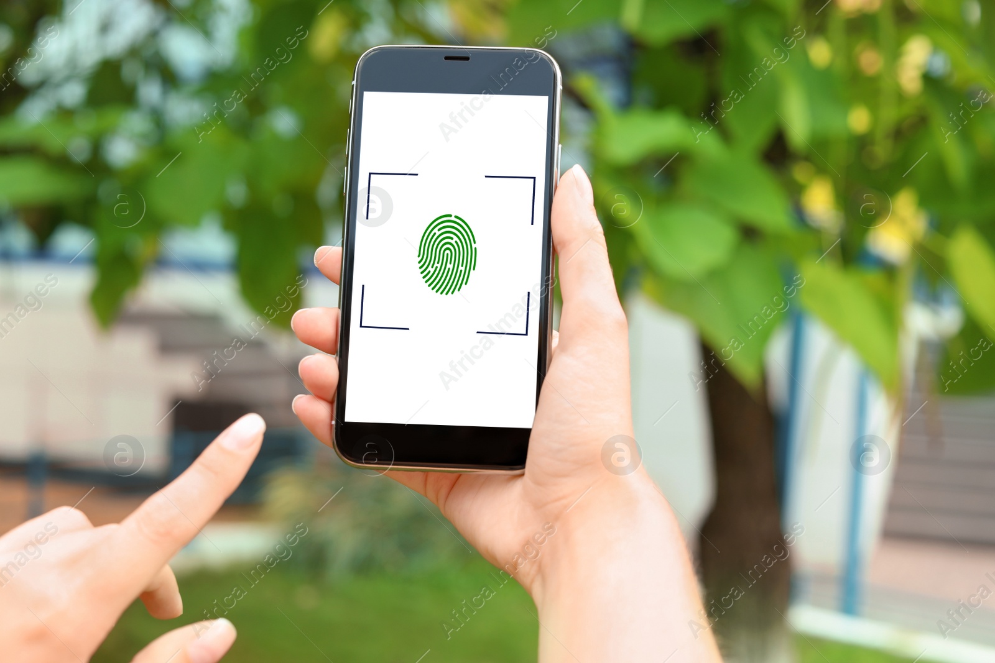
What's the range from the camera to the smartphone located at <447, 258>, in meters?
0.420 m
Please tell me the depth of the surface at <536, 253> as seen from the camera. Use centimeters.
42.1 cm
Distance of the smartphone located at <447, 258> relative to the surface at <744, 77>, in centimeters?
12.6 cm
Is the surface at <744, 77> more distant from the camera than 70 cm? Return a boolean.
false
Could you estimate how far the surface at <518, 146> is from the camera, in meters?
0.424 m
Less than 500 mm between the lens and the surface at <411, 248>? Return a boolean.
true
